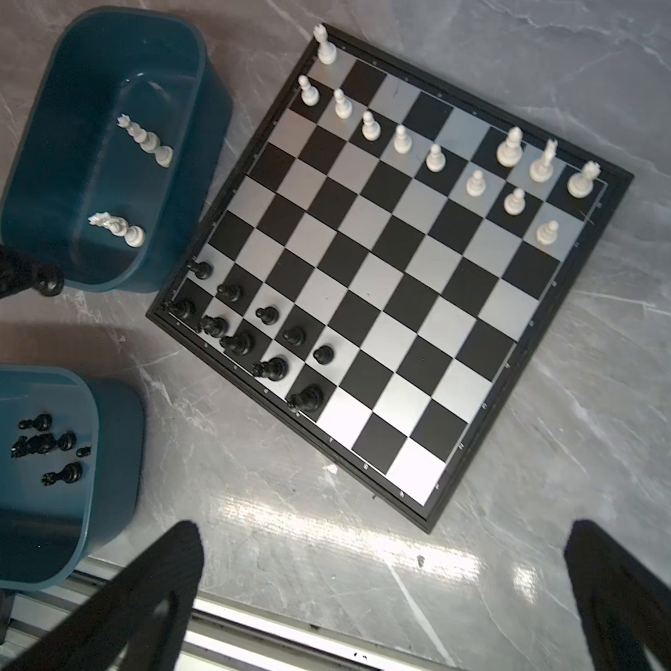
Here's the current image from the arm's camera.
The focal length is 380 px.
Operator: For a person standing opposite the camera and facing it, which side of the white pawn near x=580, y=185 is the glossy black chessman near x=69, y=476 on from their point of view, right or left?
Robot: Right
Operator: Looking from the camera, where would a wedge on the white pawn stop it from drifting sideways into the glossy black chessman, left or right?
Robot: Left
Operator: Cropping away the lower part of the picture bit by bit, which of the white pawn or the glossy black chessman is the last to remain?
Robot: The white pawn
